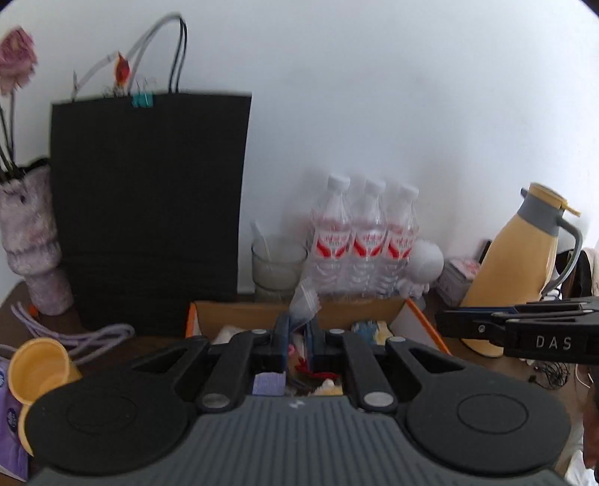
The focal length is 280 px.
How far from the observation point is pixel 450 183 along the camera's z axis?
1.548 ft

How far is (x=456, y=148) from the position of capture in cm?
43.7

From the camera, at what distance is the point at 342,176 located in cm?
40.2

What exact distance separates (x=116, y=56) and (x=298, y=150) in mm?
292

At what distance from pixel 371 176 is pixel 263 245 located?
208 millimetres

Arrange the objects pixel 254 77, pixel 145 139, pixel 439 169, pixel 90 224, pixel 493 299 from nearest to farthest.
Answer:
1. pixel 145 139
2. pixel 90 224
3. pixel 254 77
4. pixel 493 299
5. pixel 439 169

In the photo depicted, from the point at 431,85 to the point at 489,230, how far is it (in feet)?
1.263

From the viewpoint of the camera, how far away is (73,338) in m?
0.296

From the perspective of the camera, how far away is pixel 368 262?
0.457 metres

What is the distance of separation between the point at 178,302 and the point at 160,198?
14.6 cm

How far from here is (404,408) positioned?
56 mm

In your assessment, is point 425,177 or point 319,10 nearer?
point 319,10

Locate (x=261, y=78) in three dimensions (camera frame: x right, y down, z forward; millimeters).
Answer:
(-50, -235, 328)

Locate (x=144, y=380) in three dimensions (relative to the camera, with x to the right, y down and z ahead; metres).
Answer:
(-0.041, 0.035, 0.061)

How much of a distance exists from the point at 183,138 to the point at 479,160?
20.78 inches

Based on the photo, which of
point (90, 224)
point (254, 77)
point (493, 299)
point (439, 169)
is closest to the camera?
point (90, 224)

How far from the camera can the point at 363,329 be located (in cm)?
41.4

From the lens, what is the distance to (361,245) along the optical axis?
0.433 meters

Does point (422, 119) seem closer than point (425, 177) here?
Yes

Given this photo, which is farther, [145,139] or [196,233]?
[196,233]

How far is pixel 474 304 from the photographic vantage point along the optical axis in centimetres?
43.0

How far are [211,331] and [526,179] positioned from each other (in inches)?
29.93

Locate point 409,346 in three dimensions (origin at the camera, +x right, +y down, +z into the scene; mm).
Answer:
(38, 33, 86)
